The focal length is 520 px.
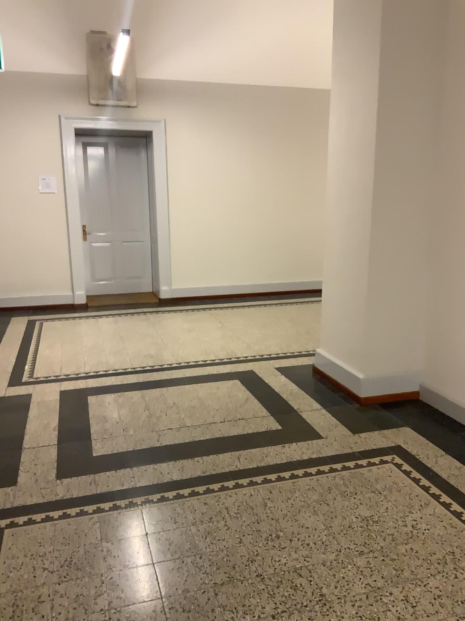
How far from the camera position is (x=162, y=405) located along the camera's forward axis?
3732mm

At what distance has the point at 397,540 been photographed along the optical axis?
7.48 feet

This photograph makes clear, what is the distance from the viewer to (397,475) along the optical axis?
9.21 feet

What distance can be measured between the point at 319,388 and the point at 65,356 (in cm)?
237

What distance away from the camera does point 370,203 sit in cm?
356

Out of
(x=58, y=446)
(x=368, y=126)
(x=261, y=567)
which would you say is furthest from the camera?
(x=368, y=126)

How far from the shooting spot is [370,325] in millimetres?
3676

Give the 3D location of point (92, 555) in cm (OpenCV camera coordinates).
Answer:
(-59, 106, 219)

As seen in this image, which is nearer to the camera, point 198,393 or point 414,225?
point 414,225

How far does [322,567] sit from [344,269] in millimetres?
2313

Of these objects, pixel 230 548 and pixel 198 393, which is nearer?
pixel 230 548

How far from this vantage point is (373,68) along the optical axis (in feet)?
11.4

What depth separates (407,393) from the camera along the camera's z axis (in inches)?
151

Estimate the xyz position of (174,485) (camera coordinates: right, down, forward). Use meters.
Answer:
(-0.30, 0.95, 2.71)

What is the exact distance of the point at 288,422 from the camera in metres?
3.45

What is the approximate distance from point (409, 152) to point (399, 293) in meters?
0.96

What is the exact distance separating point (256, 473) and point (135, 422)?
1007 mm

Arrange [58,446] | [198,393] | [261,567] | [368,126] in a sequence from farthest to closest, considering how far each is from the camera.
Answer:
[198,393] → [368,126] → [58,446] → [261,567]

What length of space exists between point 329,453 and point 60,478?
151 centimetres

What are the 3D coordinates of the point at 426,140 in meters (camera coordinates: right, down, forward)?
(1.33, -1.11, 3.54)

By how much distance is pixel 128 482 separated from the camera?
2734mm

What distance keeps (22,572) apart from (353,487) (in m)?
1.61
